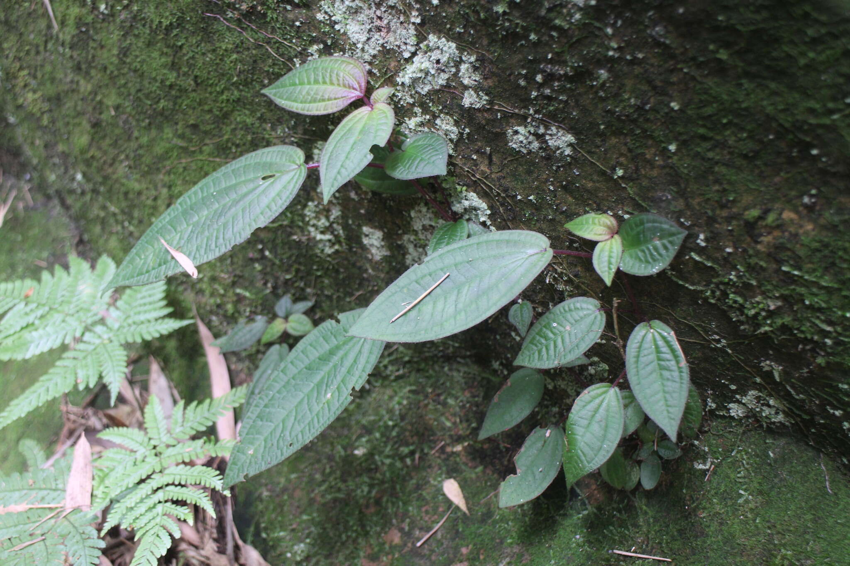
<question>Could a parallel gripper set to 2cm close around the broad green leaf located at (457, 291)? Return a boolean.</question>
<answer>False</answer>
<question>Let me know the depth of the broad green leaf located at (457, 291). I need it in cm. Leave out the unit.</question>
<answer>33.2</answer>
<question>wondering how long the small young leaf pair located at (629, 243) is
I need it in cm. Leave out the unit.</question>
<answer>6.5</answer>
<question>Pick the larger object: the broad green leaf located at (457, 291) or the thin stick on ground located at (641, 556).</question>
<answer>broad green leaf</answer>
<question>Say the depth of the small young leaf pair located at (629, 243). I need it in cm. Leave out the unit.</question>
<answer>32.7</answer>
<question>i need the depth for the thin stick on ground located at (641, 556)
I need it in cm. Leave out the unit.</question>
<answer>36.6</answer>
